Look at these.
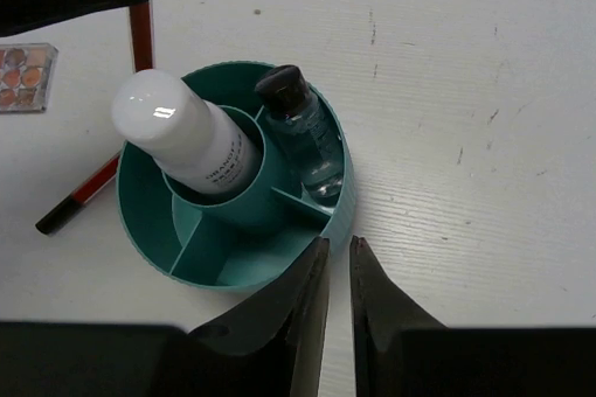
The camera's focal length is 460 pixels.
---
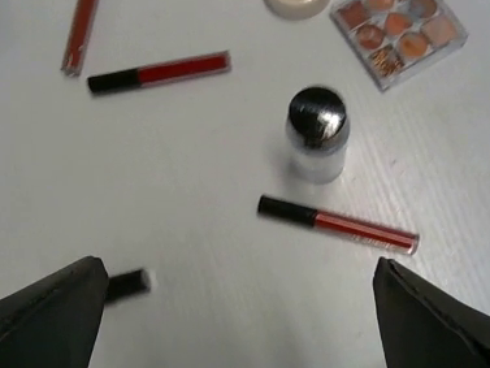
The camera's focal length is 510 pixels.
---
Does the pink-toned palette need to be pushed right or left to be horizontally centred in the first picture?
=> right
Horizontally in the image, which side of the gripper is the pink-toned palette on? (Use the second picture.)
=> right
